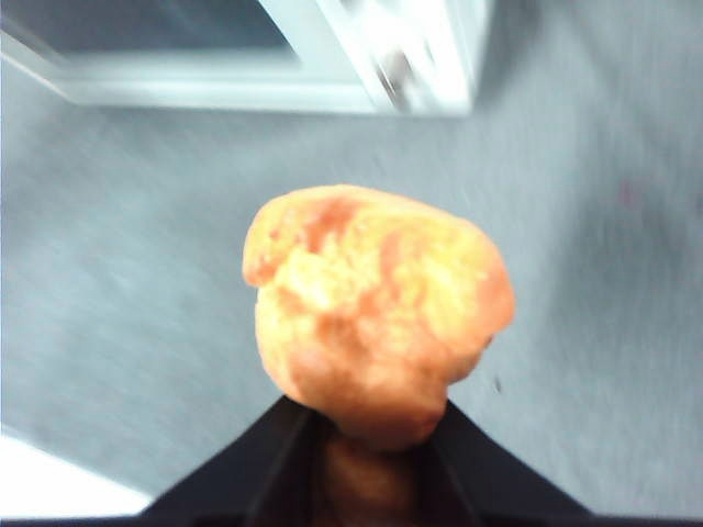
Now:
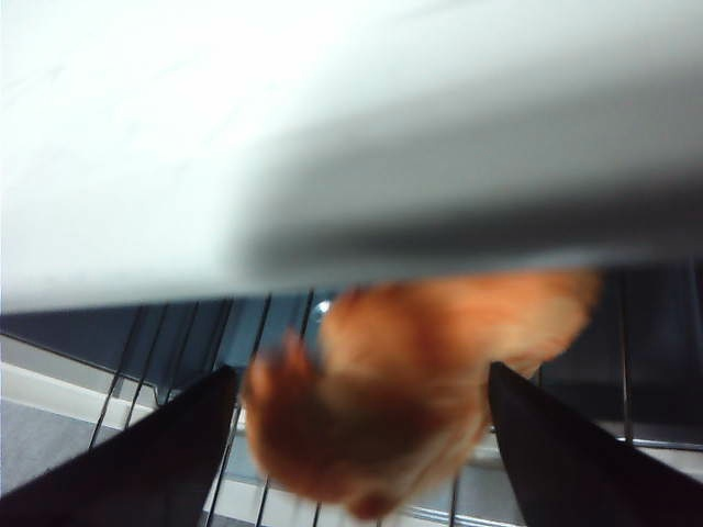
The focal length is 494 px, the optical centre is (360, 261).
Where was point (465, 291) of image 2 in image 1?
out of view
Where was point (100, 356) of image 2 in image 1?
[35, 23]
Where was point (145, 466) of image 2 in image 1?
on the gripper
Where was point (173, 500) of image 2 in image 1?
on the gripper
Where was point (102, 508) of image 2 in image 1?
on the gripper
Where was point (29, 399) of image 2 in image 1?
out of view
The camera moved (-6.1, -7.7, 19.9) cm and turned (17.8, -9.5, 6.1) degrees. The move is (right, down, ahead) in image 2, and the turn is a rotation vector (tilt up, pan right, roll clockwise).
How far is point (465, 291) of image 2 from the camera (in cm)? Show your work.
Match in image 1: out of view, so can't triangulate
Depth by eye ≈ 11.4 cm
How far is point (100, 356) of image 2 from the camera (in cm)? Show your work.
Match in image 1: (35, 23)
Lens distortion: small
Corrected for the turn = (35, 23) rotated by (-17.8, 9.5, -6.1) degrees = (150, 229)
Disparity in y = 229 − 356 = -127 px
Pixels from centre = 229 − 261 = -32 px
Depth = (focal length × move down − pixels from centre × move ahead) ÷ disparity = (494 × (-7.7) − (-32) × 19.9) ÷ (-127) = (-3803.8 − (-636.8)) ÷ (-127) = -3167 ÷ (-127) = 24.9 cm
